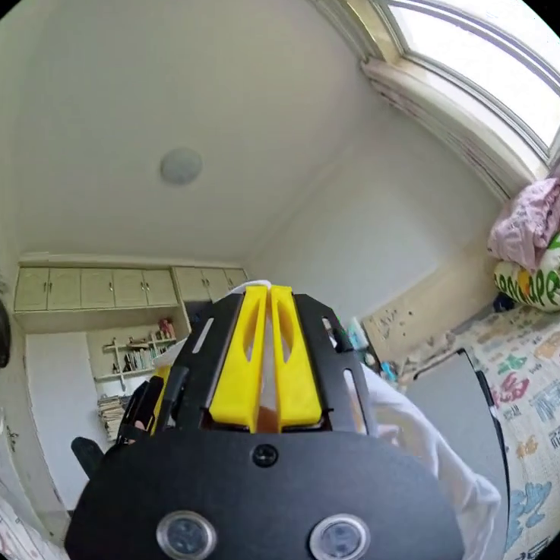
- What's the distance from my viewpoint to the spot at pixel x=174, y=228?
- Approximately 3.36 m.
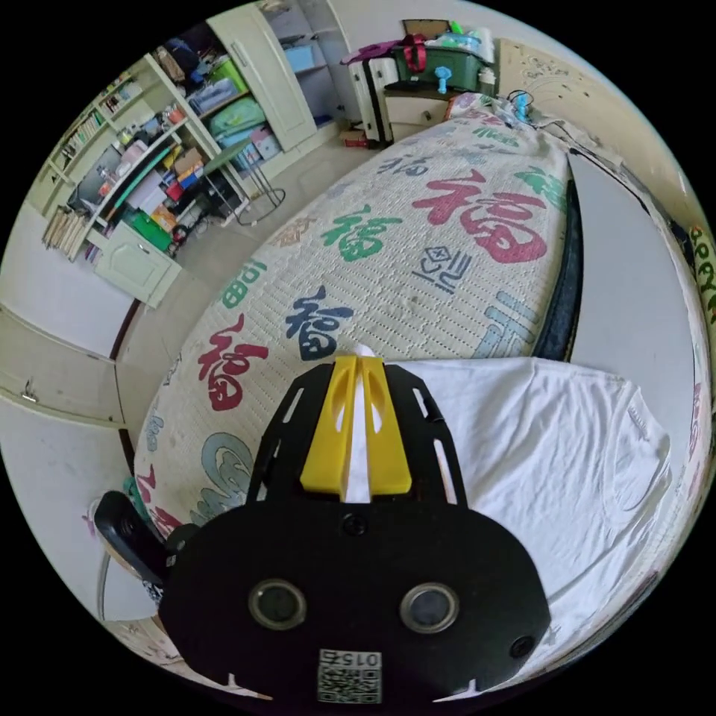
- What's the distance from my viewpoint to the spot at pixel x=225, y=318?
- Approximately 0.40 m.
